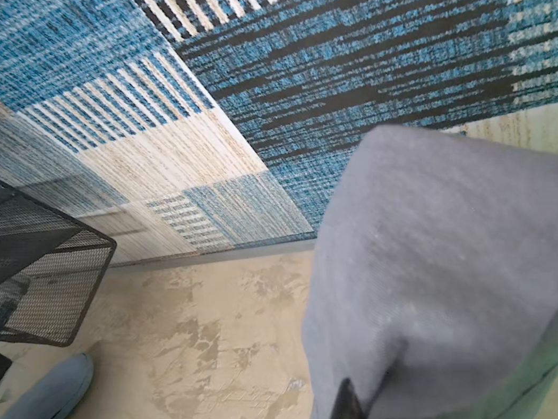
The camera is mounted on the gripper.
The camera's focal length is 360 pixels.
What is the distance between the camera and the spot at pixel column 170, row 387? Around 455 mm
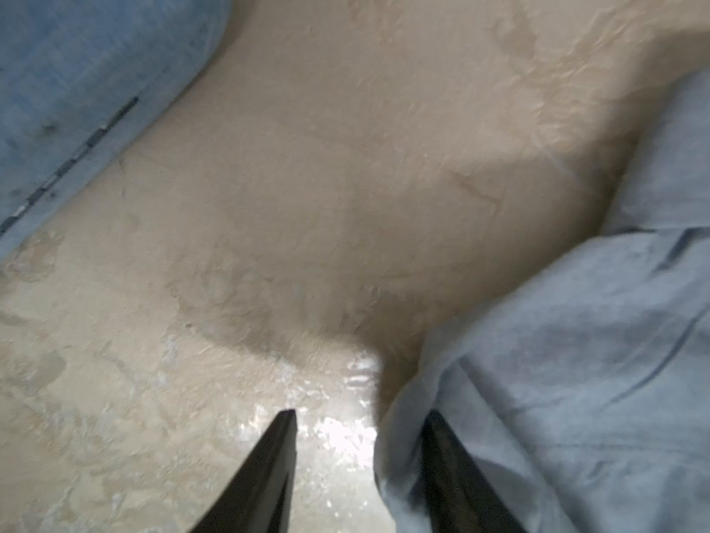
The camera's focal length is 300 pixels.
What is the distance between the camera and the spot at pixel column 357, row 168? Around 102 mm
